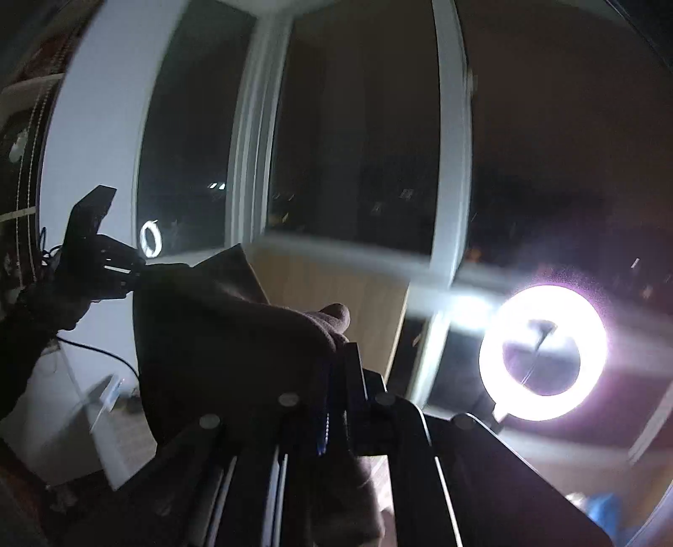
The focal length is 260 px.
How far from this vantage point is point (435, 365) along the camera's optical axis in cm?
61.4

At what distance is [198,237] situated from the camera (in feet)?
2.594

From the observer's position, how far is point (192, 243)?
77.9 centimetres

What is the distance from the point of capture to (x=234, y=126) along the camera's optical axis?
2.448 ft

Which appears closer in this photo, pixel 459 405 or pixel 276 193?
pixel 459 405

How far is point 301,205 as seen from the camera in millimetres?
771

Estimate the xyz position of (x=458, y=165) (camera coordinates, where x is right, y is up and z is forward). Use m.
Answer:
(0.258, 0.249, 0.472)

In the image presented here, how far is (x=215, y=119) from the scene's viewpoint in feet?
2.260

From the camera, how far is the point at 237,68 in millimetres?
659

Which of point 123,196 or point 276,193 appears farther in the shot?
point 276,193

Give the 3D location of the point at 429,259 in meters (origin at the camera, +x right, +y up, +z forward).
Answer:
(0.209, 0.049, 0.565)

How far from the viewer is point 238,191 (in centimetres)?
82.2

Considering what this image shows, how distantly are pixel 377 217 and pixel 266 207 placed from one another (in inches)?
16.57

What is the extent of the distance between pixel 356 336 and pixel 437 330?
201mm

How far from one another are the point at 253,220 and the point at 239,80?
0.559m

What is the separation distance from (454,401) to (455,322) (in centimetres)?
25.9

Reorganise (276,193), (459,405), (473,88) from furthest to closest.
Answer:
(276,193) > (459,405) > (473,88)
